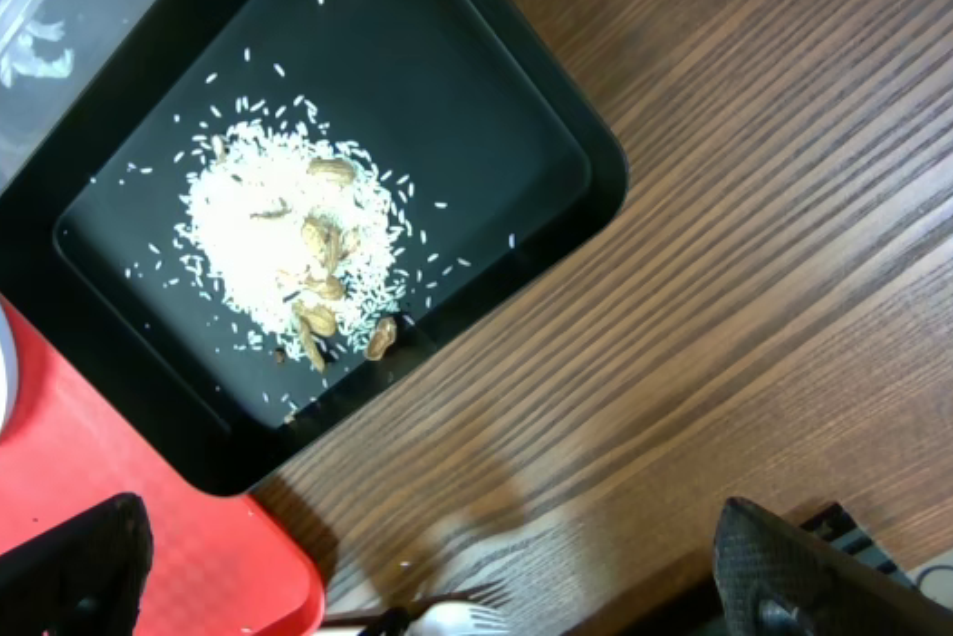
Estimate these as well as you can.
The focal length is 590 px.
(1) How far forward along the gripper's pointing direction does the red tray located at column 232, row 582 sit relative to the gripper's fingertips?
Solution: approximately 200 millimetres
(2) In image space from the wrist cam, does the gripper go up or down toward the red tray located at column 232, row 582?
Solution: down
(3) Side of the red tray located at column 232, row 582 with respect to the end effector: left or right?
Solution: left
